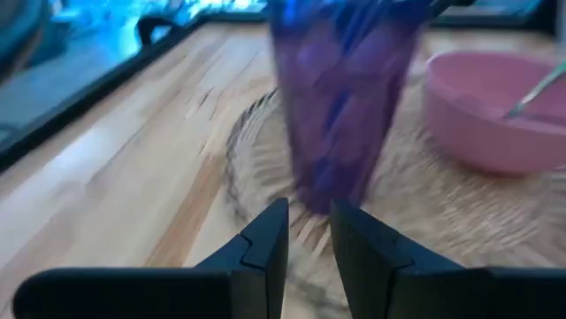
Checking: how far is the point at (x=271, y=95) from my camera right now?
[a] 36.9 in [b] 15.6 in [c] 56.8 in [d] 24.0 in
[b] 15.6 in
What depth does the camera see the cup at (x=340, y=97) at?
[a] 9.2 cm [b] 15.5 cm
[b] 15.5 cm
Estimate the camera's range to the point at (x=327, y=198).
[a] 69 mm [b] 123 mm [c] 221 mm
[c] 221 mm
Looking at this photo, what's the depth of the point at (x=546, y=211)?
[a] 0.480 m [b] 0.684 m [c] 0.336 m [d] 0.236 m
[d] 0.236 m
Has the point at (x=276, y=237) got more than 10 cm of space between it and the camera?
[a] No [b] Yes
[a] No
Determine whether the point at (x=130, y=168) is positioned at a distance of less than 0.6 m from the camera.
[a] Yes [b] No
[a] Yes
